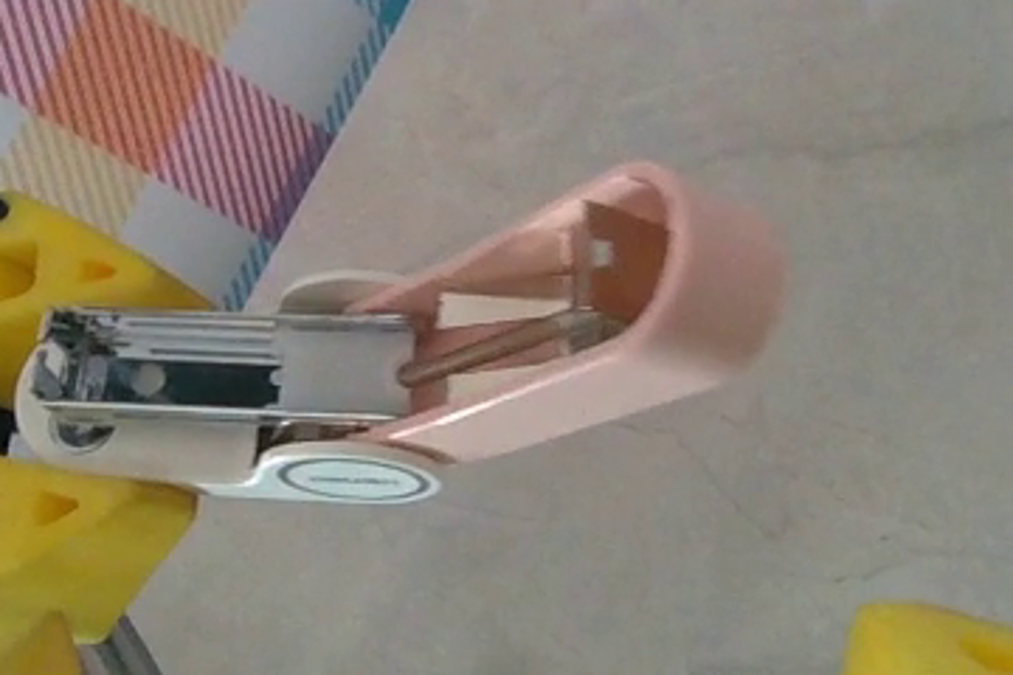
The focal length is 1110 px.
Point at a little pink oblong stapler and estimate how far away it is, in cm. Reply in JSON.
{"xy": [634, 293], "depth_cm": 12.2}
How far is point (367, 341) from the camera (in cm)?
15.1
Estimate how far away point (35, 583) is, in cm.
15.9
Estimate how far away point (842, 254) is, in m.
0.385
